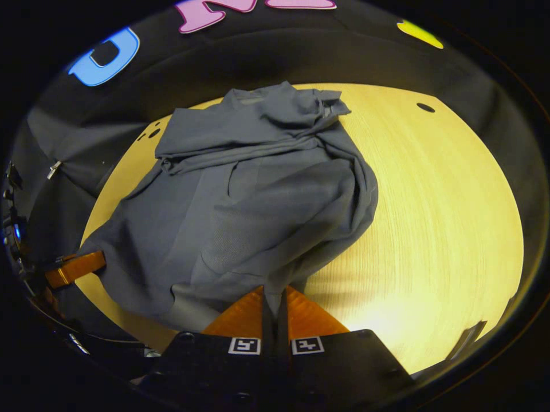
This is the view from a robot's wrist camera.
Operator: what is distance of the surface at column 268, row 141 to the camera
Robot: 21.2 centimetres
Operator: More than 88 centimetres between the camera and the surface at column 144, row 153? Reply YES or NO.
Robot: NO
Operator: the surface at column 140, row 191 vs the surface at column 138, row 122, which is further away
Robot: The surface at column 138, row 122
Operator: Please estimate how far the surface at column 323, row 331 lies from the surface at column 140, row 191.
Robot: 34.3 centimetres
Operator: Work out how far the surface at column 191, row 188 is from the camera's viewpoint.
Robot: 22.2 centimetres
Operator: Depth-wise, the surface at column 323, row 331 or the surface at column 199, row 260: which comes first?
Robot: The surface at column 323, row 331
